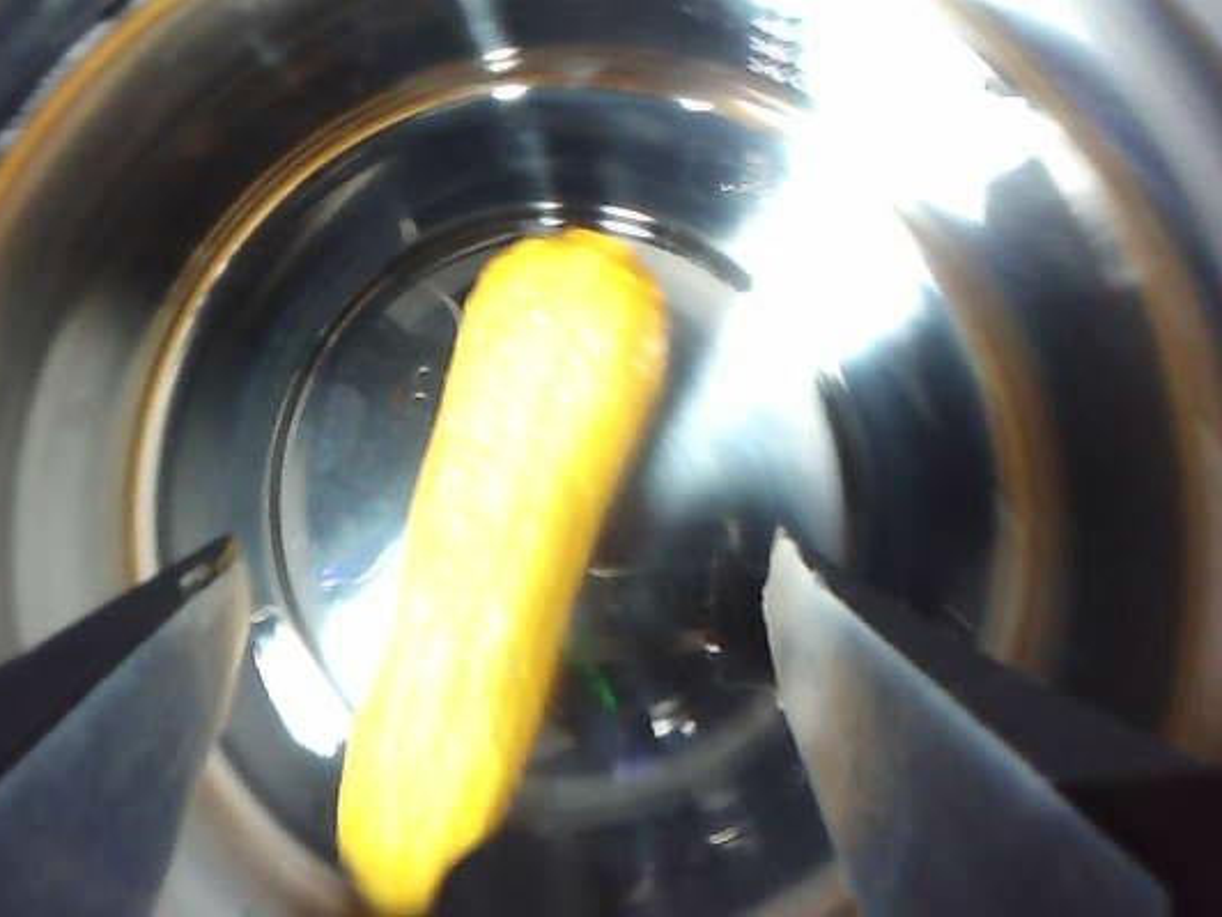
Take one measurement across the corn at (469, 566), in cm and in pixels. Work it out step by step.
Actual size ≈ 3.2 cm
Endpoints: (404, 548), (572, 596)
Size in pixels = √((572 − 404)² + (596 − 548)²) = 175 px
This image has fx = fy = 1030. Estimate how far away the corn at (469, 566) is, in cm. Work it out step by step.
Distance from the camera = focal length × actual size / size in pixels = 1030 × 3.2 / 175 = 18.8 cm
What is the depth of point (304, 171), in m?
0.230
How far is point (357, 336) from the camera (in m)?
0.251
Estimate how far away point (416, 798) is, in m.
0.180
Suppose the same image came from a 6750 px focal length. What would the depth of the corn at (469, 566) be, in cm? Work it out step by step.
Distance from the camera = focal length × actual size / size in pixels = 6750 × 3.2 / 175 = 123.4 cm
